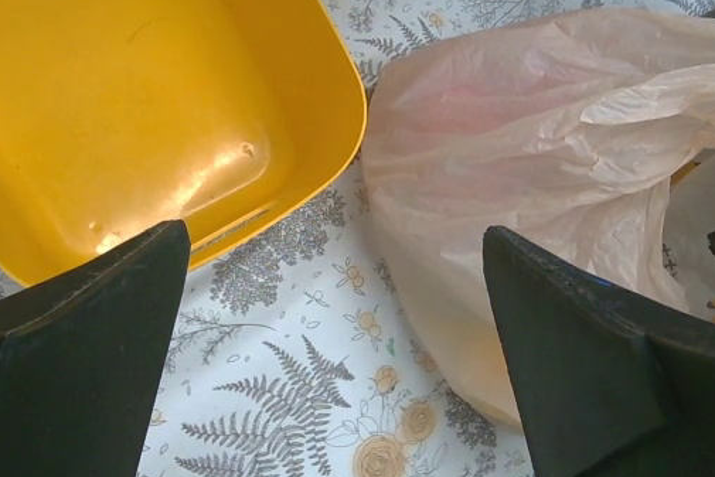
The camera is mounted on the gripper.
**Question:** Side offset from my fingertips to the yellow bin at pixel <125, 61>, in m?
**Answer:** 0.150m to the left, approximately.

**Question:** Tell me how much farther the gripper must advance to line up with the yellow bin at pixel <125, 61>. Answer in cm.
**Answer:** Roughly 22.4cm ahead of the tips.

